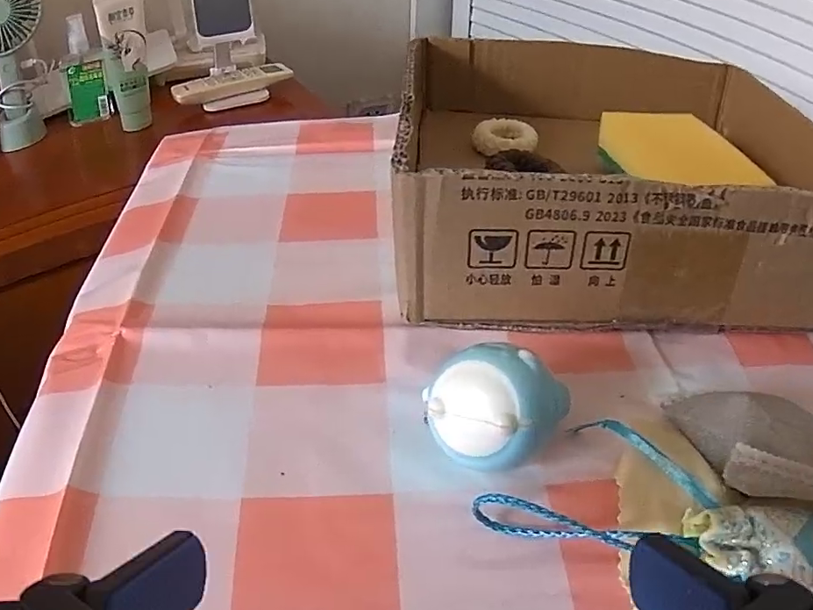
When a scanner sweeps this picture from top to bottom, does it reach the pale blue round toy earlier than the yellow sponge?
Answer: no
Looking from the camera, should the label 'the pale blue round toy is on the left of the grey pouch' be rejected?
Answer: no
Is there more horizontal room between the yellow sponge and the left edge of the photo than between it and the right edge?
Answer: yes
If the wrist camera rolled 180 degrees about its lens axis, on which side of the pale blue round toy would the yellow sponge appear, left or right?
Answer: left
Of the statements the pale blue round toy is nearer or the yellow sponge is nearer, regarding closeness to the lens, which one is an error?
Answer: the yellow sponge is nearer
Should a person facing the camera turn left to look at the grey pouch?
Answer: yes
